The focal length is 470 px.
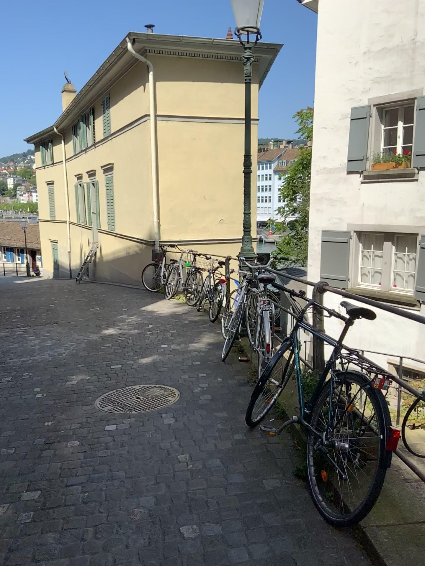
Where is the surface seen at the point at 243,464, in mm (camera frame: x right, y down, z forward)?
(177, 1075, 2775)

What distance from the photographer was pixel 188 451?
117 inches

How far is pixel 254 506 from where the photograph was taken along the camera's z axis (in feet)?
7.75

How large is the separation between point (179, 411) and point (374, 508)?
1755 millimetres

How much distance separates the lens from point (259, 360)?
4371 millimetres

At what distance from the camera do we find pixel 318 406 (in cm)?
257

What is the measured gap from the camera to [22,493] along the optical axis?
2604 millimetres

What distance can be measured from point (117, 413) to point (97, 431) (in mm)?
322

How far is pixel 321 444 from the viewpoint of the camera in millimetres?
2484

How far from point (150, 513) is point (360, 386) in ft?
3.97

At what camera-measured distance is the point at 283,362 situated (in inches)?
135

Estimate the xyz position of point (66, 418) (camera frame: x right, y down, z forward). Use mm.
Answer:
(-1129, 1050, 3635)

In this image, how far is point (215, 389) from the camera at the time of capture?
4.16m

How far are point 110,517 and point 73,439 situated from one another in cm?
101

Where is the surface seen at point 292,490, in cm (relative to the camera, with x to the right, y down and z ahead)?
(41, 110, 248)

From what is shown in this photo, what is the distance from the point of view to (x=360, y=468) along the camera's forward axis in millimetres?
2537
